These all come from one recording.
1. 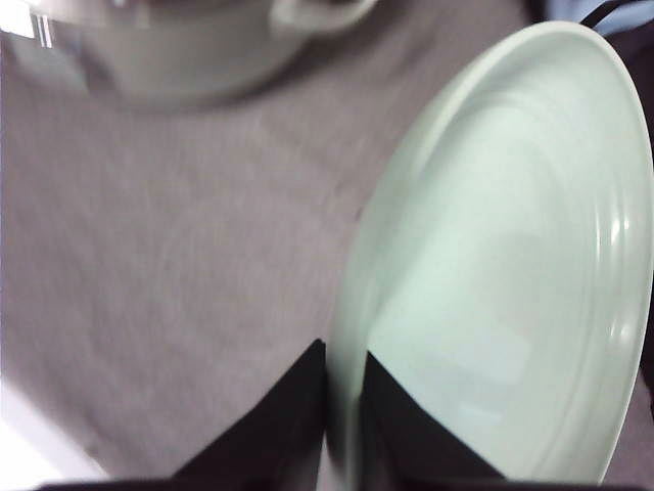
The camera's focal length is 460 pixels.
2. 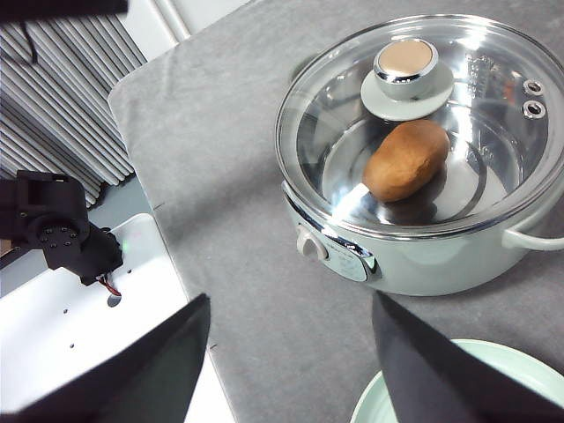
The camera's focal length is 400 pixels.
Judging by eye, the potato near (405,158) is 14.2 in from the camera.
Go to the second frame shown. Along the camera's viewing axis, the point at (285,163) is 13.9 in out.
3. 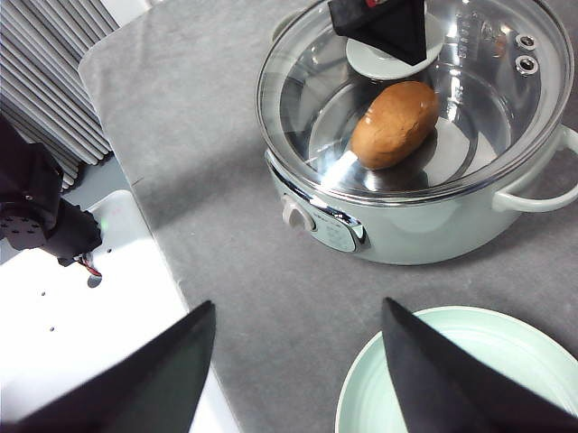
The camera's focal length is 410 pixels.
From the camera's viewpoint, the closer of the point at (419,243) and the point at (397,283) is the point at (419,243).
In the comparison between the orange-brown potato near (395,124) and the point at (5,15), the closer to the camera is the orange-brown potato near (395,124).
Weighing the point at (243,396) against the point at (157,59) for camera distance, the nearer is the point at (243,396).
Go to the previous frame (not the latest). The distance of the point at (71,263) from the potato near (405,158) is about 15.3 in.
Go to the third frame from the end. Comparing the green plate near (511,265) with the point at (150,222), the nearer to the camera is the green plate near (511,265).
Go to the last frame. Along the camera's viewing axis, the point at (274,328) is 15.8 in out.
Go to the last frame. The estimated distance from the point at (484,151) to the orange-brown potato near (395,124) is 4.0 in.
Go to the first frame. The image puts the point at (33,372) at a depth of 11.9 in.
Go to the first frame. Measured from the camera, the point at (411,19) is 14.5 in away.
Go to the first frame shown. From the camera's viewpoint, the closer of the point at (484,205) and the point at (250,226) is the point at (484,205).
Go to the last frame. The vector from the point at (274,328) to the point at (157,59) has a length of 18.4 in.
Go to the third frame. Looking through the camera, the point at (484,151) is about 15.3 in away.
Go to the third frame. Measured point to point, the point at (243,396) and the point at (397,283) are 7.0 in apart.
